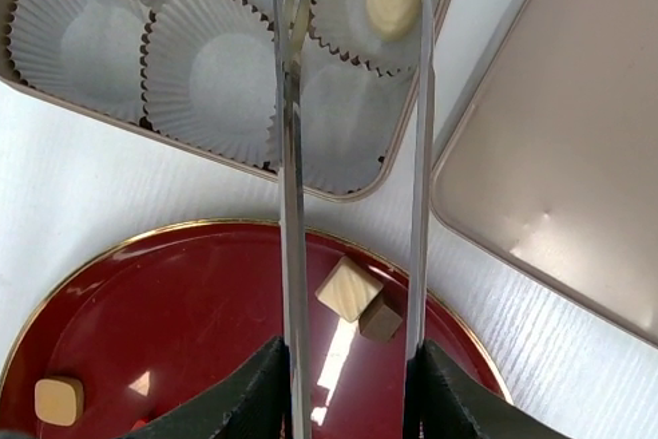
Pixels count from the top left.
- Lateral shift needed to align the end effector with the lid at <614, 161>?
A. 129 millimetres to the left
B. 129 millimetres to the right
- B. 129 millimetres to the right
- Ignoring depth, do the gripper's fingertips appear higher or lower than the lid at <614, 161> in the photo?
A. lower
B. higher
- A. lower
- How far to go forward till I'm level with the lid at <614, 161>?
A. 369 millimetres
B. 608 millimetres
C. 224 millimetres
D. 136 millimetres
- D. 136 millimetres
